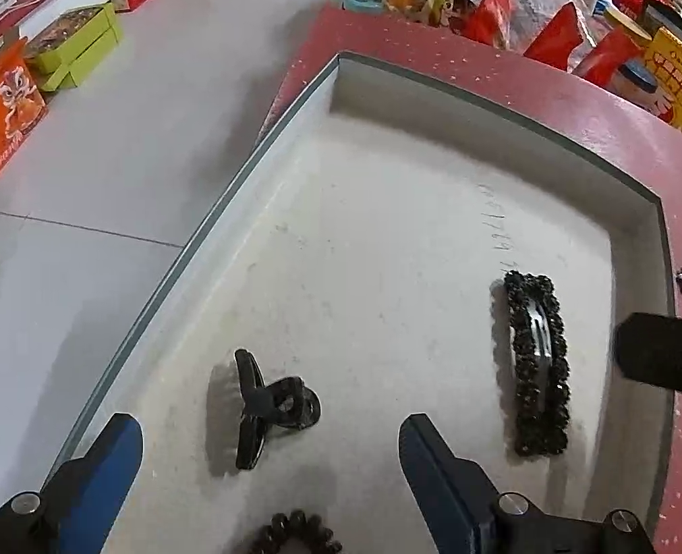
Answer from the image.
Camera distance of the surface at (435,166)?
about 217 mm
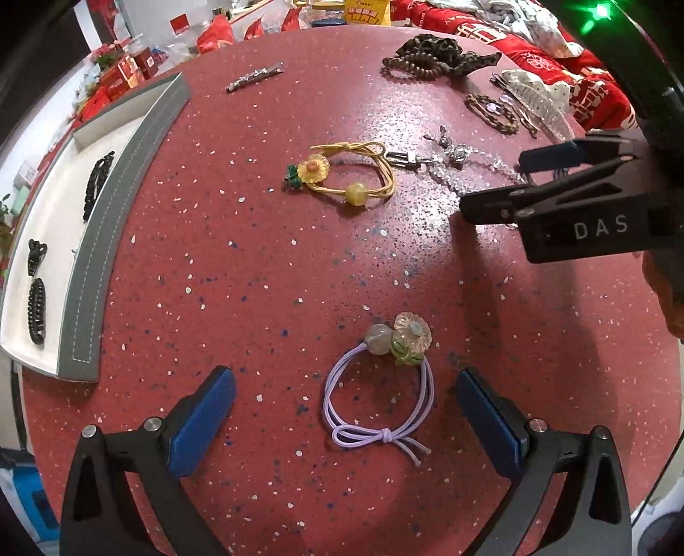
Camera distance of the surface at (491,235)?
about 137 mm
